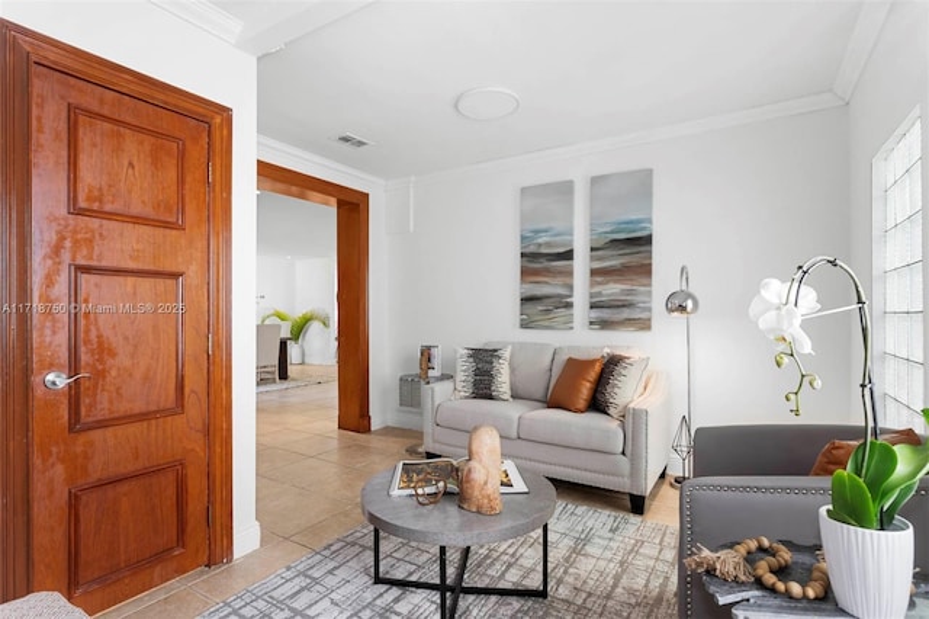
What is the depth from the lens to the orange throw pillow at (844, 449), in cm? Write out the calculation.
Opposite edges: (809, 474), (920, 435)
Physical size across the line of sight ≈ 36.5 cm
Size in the image = √((920 − 809)² + (474 − 435)²) = 118 px
Focal length ≈ 480 px
Depth = focal length × physical size ÷ size in the image = 480 × 36.5 ÷ 118 = 148.5 cm
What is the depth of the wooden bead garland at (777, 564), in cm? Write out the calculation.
Opposite edges: (732, 550), (828, 575)
Physical size across the line of sight ≈ 22.1 cm
Size in the image = √((828 − 732)² + (575 − 550)²) = 99 px
Depth = focal length × physical size ÷ size in the image = 480 × 22.1 ÷ 99 = 107.2 cm
